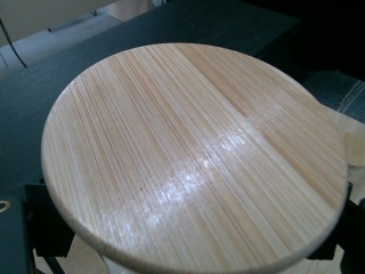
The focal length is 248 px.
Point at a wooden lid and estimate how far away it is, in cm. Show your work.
Position in the image: (194, 154)
Edges: (41, 158), (346, 158)
Size in pixels = 346 - 41 = 305 px
Real size ≈ 8.6 cm
Distance = focal length × real size / size in pixels = 248 × 8.6 / 305 = 7.0 cm
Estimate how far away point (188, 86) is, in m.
0.089
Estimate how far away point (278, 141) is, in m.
0.073
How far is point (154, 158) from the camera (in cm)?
6.9
